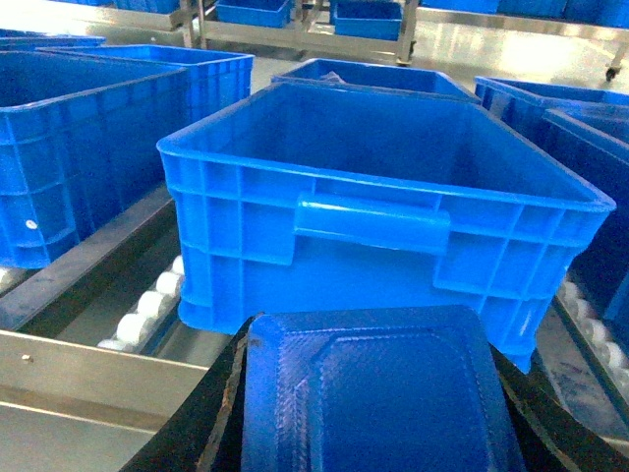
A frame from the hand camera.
Seen from the camera, which is farther off, the empty blue bin at column 383, row 207 or pixel column 481, row 456?
the empty blue bin at column 383, row 207
checking depth order, pixel column 398, row 359 or pixel column 546, row 221 nearer the camera?
pixel column 398, row 359
distance camera pixel column 110, row 381
~12.6 inches
how far apart pixel column 546, row 221 and the empty blue bin at column 383, row 207
~4.3 inches
What's farther from the viewpoint: pixel column 468, row 241 or pixel column 13, row 299?
pixel column 13, row 299
Work out how far pixel column 106, row 261 is from the camera's viewpoint.
~16.1 inches
How far apart are pixel column 398, row 359 and pixel column 13, row 299 in real space, point to point?
~15.6 inches
How far does pixel column 106, row 261 sit from pixel column 110, row 381?
~5.5 inches
